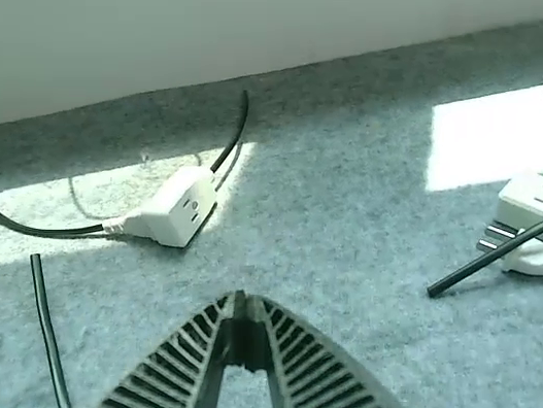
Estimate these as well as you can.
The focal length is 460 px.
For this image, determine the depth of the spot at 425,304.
~23.3 cm
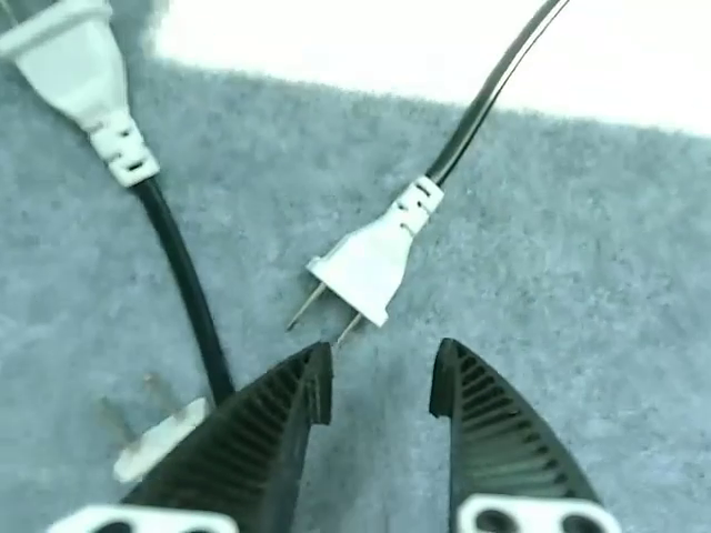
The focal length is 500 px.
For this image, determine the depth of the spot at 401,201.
~13.9 cm
